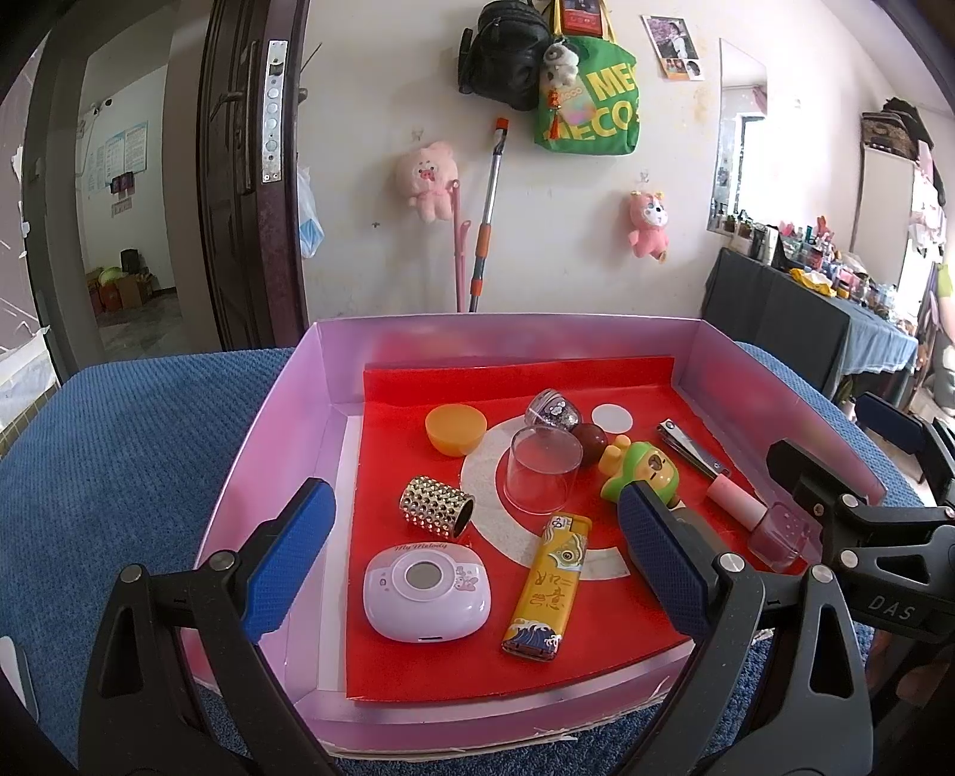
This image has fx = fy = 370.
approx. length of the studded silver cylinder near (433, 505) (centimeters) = 3.5
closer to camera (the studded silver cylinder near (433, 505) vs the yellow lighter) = yellow lighter
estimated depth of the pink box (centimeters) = 20.0
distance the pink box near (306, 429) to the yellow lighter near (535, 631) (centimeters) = 16.3
